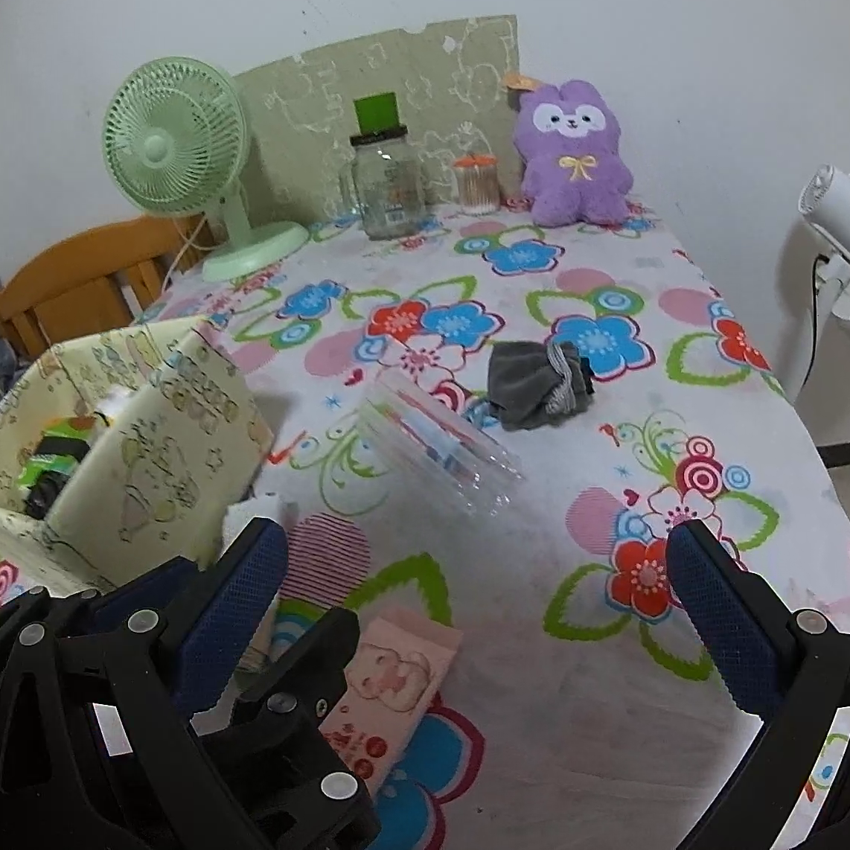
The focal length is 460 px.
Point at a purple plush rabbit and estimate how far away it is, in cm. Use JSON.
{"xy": [568, 135], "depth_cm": 48.3}
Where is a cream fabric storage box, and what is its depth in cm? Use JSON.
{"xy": [150, 495], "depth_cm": 16.8}
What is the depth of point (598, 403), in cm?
27.6
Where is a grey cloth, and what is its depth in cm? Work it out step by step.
Pixel: (522, 377)
Opposite edges: (488, 385), (591, 385)
Apparent size = 591 − 488 = 103 px
Actual size ≈ 5.8 cm
Distance from the camera = focal length × actual size / apparent size = 460 × 5.8 / 103 = 25.9 cm
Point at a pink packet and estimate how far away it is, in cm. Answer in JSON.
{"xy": [398, 666], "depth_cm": 15.7}
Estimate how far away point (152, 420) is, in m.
0.173
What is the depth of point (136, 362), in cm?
24.1
